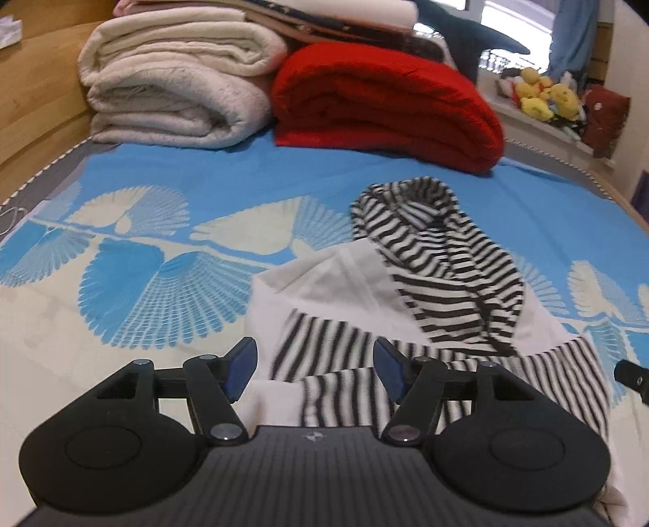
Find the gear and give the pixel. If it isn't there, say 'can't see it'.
can't see it
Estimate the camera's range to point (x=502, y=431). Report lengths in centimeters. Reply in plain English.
Roughly 5.2 centimetres from the viewpoint.
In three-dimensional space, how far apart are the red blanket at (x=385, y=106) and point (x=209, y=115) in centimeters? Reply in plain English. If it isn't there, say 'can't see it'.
Straight line: 39.3 centimetres.
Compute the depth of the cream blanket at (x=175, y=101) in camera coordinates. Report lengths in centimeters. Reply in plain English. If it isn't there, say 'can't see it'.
Close to 56.9 centimetres.
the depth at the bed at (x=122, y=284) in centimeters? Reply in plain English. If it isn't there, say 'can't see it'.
I'd estimate 31.4 centimetres.
